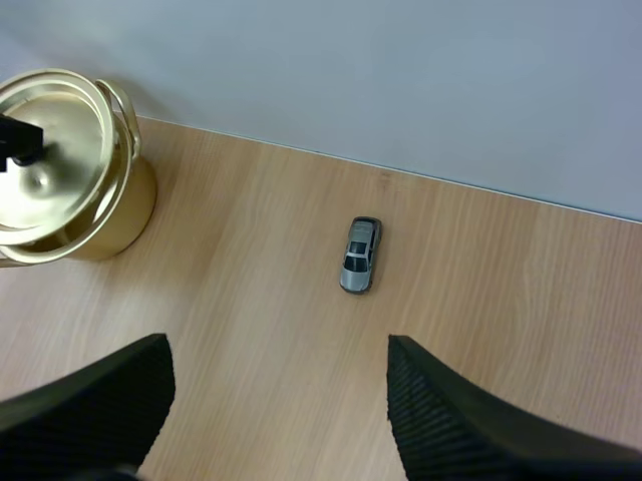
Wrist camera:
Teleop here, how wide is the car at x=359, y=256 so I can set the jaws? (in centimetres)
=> 2.4 centimetres
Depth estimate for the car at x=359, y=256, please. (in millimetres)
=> 320 millimetres
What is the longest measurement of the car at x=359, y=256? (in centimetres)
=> 6.5 centimetres
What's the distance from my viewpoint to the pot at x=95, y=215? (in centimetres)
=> 33.5 centimetres
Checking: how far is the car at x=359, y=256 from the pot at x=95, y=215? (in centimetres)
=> 23.1 centimetres
